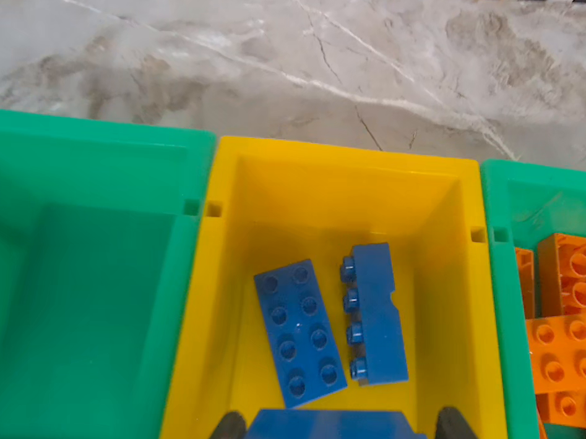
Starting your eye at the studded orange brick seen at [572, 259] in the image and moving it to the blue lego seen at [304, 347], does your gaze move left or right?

left

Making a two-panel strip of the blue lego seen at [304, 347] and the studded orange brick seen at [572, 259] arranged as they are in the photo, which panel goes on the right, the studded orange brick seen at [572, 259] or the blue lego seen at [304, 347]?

the studded orange brick

